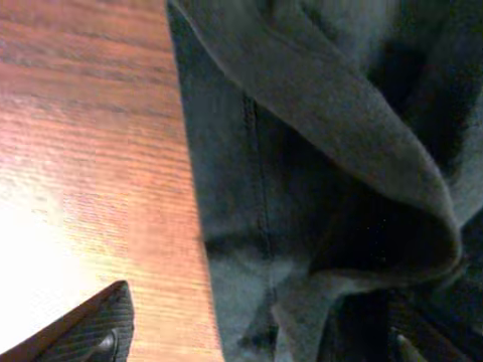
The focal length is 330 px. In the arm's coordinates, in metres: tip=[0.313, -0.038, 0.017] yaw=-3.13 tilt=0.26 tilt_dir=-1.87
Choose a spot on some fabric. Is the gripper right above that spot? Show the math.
Fabric: at (380, 111)
Where the gripper would land: (249, 257)
Error right in the image ≈ 0.045 m
Error up in the image ≈ 0.053 m
Image right, in the arm's axes = (cos(yaw), sin(yaw)) = (cos(-3.13), sin(-3.13)) = (-1.000, -0.012)
Image up, in the arm's axes = (-sin(yaw), cos(yaw)) = (0.012, -1.000)
Move = error right × image right + error up × image up = 0.045 × (-1.000, -0.012) + 0.053 × (0.012, -1.000) = (-0.044, -0.054) m
New position = tip + move = (0.313, -0.038) + (-0.044, -0.054) = (0.269, -0.092) m
Distance to move = √((-0.044)² + (-0.054)²) = 0.070 m
Lined up (within 0.02 m)? 0.070 ≥ 0.02, so no
